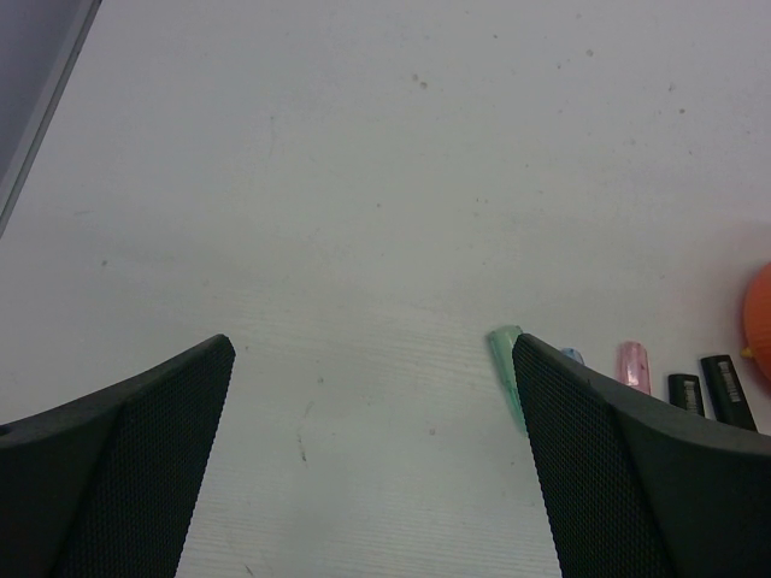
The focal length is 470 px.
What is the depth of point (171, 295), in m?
0.363
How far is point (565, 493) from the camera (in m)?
0.109
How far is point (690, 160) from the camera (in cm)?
44.9
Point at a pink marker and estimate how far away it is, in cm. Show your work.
Pixel: (633, 355)
Opposite edges: (618, 368), (648, 368)
Span in pixels = 648 - 618 = 30 px
True span ~ 2.4 cm
Distance = focal length * true span / span in pixels = 470 * 2.4 / 30 = 37.6 cm
